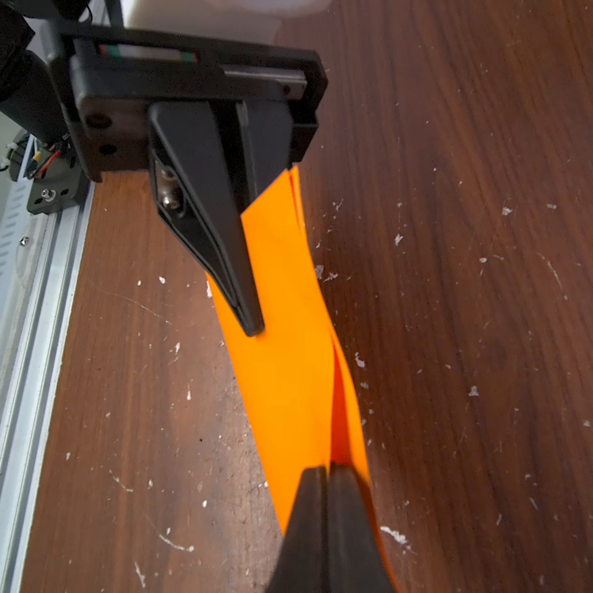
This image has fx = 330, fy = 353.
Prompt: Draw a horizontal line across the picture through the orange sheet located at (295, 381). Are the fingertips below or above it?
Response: below

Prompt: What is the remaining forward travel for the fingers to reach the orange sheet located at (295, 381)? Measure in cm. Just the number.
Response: 2.4

